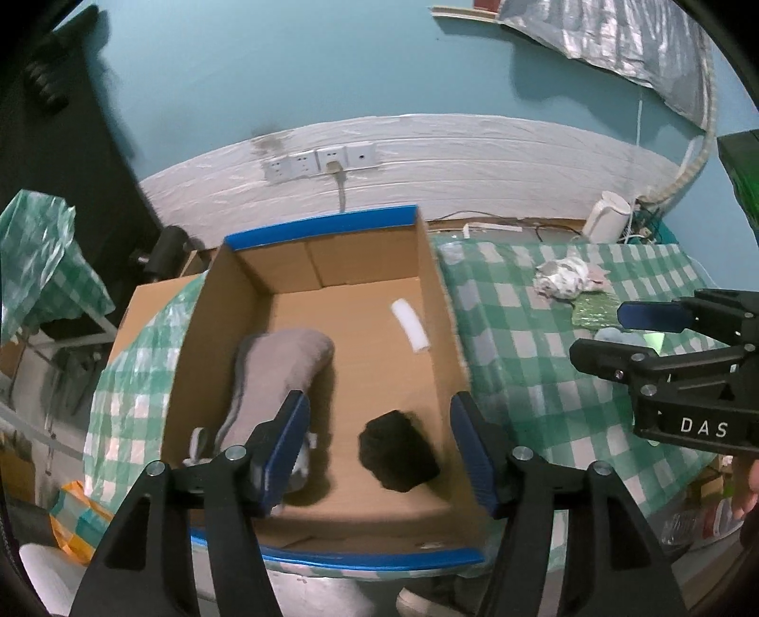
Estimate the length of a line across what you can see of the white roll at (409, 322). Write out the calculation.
Physical span: about 6.6 cm
Endpoints: (397, 299), (424, 350)
Span in the image = sqrt((424 - 397)^2 + (350 - 299)^2) = 58 px
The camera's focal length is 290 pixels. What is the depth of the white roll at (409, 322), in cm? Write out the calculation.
Distance from the camera = focal length * physical span / span in the image = 290 * 6.6 / 58 = 33.0 cm
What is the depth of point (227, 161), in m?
0.704
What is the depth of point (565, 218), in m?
0.898
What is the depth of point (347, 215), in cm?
28.3
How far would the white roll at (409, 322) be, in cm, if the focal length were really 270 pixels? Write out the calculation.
Distance from the camera = focal length * physical span / span in the image = 270 * 6.6 / 58 = 30.7 cm
